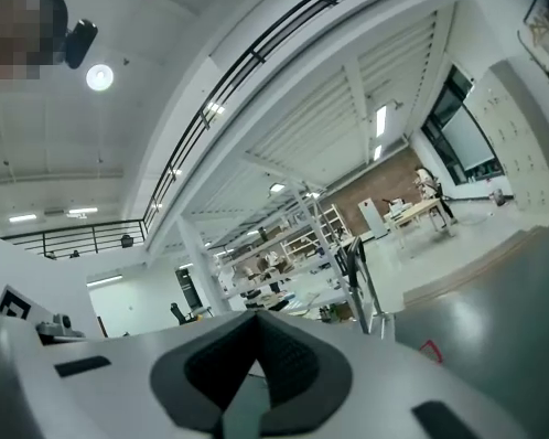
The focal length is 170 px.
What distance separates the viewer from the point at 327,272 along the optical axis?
193.24 inches

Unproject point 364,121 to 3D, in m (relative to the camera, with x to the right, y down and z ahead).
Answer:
(1.865, -2.003, 3.018)

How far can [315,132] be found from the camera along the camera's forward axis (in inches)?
115.69

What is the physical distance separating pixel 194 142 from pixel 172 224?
5.381 ft

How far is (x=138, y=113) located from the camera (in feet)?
8.912

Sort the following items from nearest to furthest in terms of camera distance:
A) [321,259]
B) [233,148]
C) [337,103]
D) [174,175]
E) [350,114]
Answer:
1. [321,259]
2. [233,148]
3. [337,103]
4. [350,114]
5. [174,175]

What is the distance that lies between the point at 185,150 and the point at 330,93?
2781 millimetres

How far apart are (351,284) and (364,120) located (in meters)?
3.563

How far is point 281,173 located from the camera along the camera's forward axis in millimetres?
3375

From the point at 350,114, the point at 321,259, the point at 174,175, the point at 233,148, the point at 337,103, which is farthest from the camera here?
the point at 174,175

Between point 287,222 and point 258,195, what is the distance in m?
2.684

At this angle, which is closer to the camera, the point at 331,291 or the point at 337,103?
the point at 331,291

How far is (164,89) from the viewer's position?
8.596 feet

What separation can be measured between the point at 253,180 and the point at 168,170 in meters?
2.019

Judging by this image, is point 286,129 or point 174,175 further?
point 174,175

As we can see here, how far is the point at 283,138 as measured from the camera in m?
2.705

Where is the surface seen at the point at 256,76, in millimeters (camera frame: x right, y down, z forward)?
(-163, -1613, 1566)

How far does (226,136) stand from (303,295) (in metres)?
2.326

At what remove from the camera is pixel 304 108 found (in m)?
2.248

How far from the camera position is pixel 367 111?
288.5 cm

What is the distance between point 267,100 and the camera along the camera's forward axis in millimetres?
1639

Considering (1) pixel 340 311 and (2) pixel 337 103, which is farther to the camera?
(2) pixel 337 103

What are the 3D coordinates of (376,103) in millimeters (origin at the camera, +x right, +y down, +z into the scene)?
(2026, -2277, 2698)
